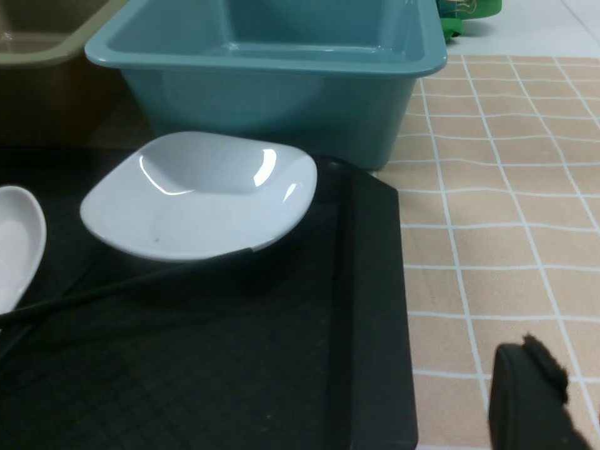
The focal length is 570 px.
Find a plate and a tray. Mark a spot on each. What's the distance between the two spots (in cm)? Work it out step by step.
Plate: pixel (200, 194), depth ~ 38.5 cm
Tray: pixel (232, 375), depth ~ 27.5 cm
Difference in the image plane ~ 10.7 cm
Depth difference = 38.5 - 27.5 = 11.0 cm
Distance = sqrt(difference in the image plane**2 + depth difference**2) = sqrt(10.7**2 + 11.0**2) = 15.3 cm
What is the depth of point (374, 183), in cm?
36.6
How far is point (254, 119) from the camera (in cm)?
39.3
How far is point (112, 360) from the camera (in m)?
0.280
